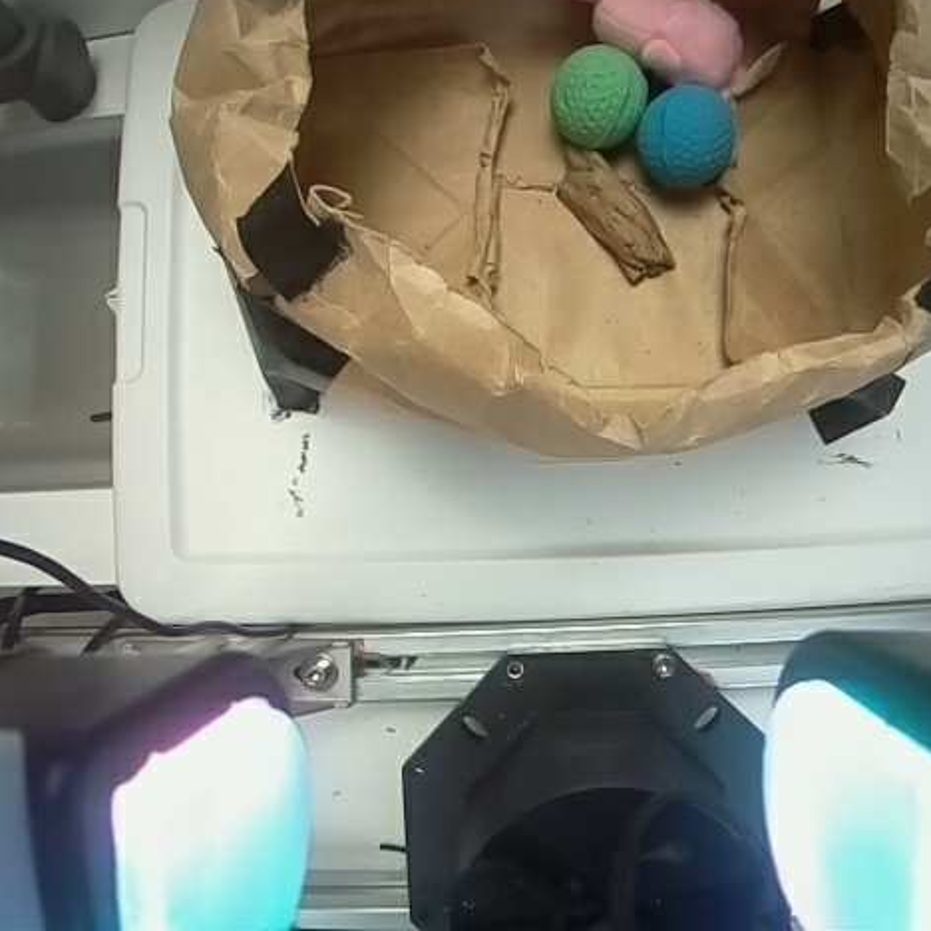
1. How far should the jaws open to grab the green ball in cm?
about 3.7cm
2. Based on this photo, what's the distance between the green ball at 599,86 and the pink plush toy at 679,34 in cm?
about 3.9cm
